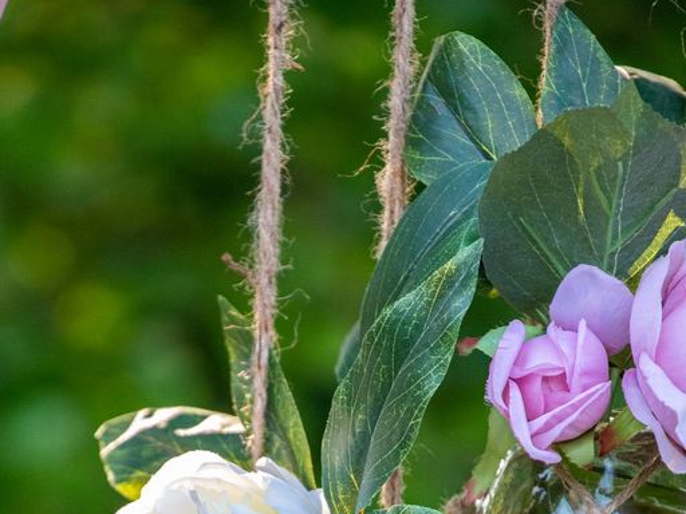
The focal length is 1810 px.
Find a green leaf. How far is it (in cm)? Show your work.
Position in the image: (393, 386)
Edge pixels: (331, 509), (476, 241)
Apparent span = sqrt((476 - 331)**2 + (509 - 241)**2) = 305 px
Physical span ~ 8.0 cm
Depth = focal length * physical span / apparent span = 1810 * 8.0 / 305 = 47.5 cm
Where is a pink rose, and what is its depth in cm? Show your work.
Position in the image: (562, 363)
Edge pixels: (520, 445), (608, 275)
Apparent span = sqrt((608 - 520)**2 + (445 - 275)**2) = 191 px
Physical span ~ 5.0 cm
Depth = focal length * physical span / apparent span = 1810 * 5.0 / 191 = 47.4 cm
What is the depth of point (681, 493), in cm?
49.9
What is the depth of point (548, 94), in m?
0.528
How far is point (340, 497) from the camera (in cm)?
49.6
